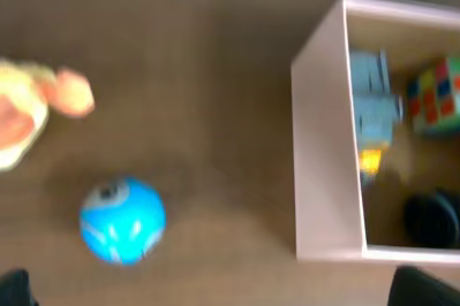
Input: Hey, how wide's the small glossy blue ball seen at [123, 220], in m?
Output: That'd be about 0.058m.
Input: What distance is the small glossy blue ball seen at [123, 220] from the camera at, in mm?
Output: It's roughly 243mm from the lens.
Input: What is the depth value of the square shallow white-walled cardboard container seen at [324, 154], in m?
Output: I'd say 0.279m.
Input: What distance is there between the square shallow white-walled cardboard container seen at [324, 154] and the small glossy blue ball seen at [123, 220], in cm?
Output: ~15.1cm
